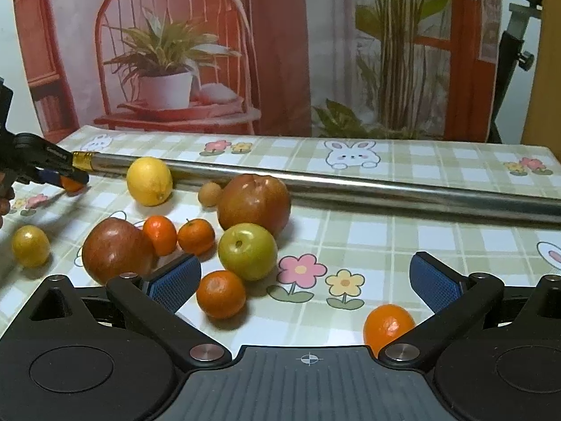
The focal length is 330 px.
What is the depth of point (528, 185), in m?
0.351
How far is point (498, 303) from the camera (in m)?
0.075
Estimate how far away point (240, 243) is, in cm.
25.0
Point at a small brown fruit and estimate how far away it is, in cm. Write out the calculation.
Position in the image: (210, 193)
Opposite edges: (203, 207), (214, 182)
Apparent span = √((214 - 203)² + (207 - 182)²) = 27 px
Physical span ≈ 2.9 cm
Distance = focal length × physical span / apparent span = 330 × 2.9 / 27 = 35.4 cm
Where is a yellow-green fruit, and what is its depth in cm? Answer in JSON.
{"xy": [32, 244], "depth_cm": 24.9}
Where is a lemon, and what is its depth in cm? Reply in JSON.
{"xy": [150, 180], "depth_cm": 33.6}
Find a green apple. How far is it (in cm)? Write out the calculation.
Position in the image: (248, 251)
Opposite edges: (223, 234), (273, 267)
Apparent span = √((273 - 223)² + (267 - 234)²) = 60 px
Physical span ≈ 4.8 cm
Distance = focal length × physical span / apparent span = 330 × 4.8 / 60 = 26.4 cm
